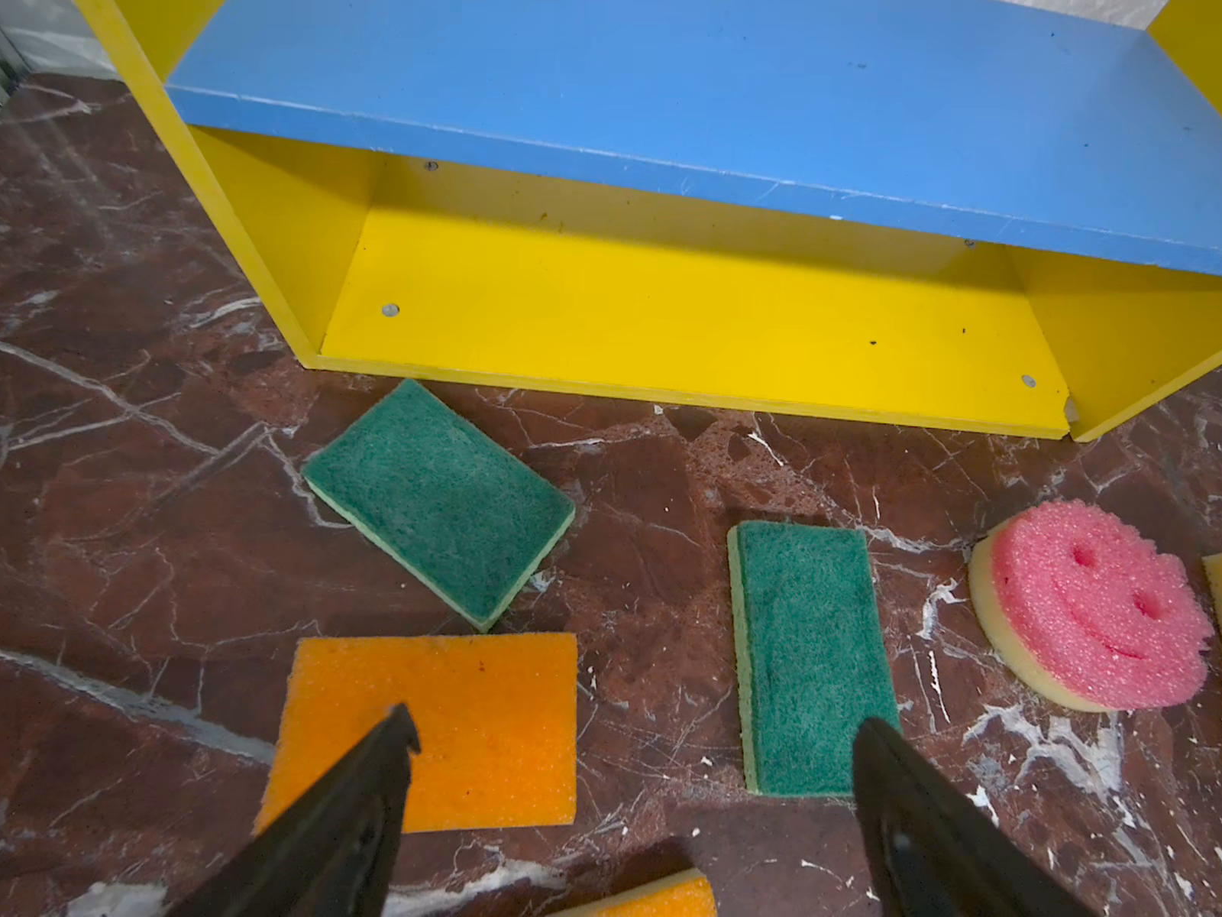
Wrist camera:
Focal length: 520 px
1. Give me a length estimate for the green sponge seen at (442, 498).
Around 0.118m
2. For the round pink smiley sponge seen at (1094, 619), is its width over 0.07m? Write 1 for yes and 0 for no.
1
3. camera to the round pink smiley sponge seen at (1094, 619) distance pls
Around 0.259m
